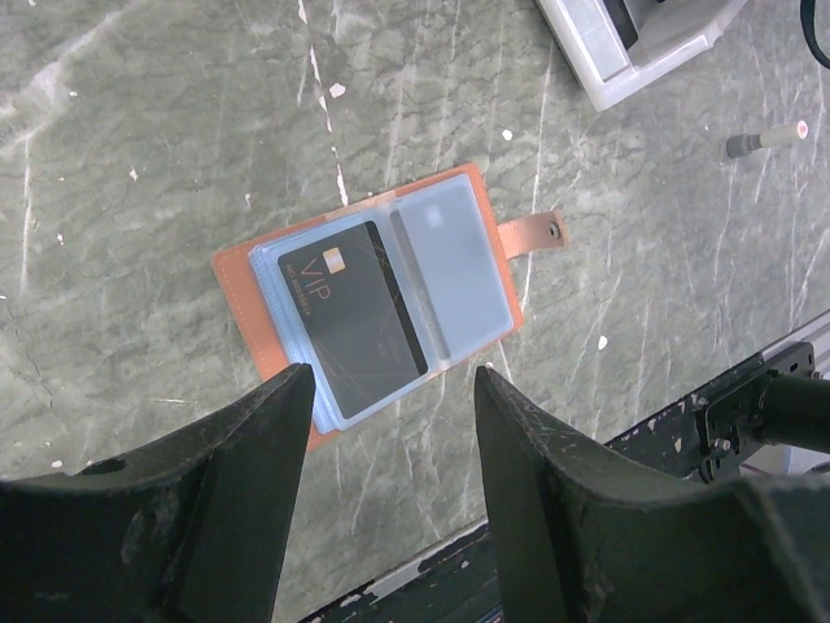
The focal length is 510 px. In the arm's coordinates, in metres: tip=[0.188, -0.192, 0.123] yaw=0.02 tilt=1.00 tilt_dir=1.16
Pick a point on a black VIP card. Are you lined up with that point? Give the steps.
Black VIP card: at (341, 282)
Where the gripper would land if it went straight down: (300, 355)
Error right in the image ~ 0.020 m
Error up in the image ~ 0.035 m
Image right, in the arm's axes = (cos(yaw), sin(yaw)) = (cos(0.02), sin(0.02)) = (1.000, 0.020)
Image up, in the arm's axes = (-sin(yaw), cos(yaw)) = (-0.020, 1.000)
Move = error right * image right + error up * image up = 0.020 * (1.000, 0.020) + 0.035 * (-0.020, 1.000) = (0.019, 0.035) m
New position = tip + move = (0.188, -0.192) + (0.019, 0.035) = (0.207, -0.157) m
Length of the move = sqrt(0.019**2 + 0.035**2) = 0.040 m
Lined up (within 0.02 m)? 0.040 >= 0.02, so no
